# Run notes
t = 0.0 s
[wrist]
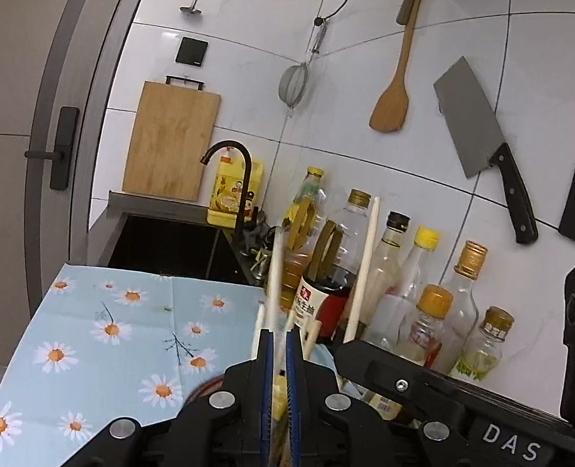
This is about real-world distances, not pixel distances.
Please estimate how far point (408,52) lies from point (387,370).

Approx. 59.6 cm

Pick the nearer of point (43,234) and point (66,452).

Point (66,452)

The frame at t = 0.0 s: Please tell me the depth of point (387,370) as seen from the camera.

Approx. 12.8 cm

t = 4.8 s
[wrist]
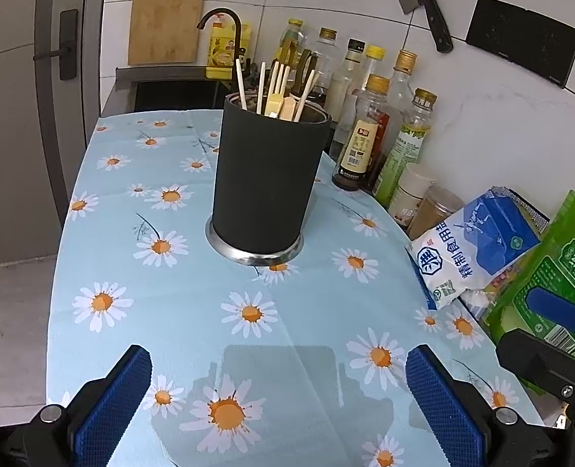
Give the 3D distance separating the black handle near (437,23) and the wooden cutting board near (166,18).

Approx. 93.5 cm

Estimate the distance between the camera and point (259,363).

Approx. 25.8 cm

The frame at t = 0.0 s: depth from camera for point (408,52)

Approx. 51.2 cm

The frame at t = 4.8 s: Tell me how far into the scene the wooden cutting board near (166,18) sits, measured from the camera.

Approx. 88.4 cm

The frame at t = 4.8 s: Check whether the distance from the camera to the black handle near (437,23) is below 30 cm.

No

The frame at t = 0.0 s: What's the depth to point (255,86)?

Approx. 98.4 cm

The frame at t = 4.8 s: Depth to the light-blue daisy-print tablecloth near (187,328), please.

Approx. 26.9 cm

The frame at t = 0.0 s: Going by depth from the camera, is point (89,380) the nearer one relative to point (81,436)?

No

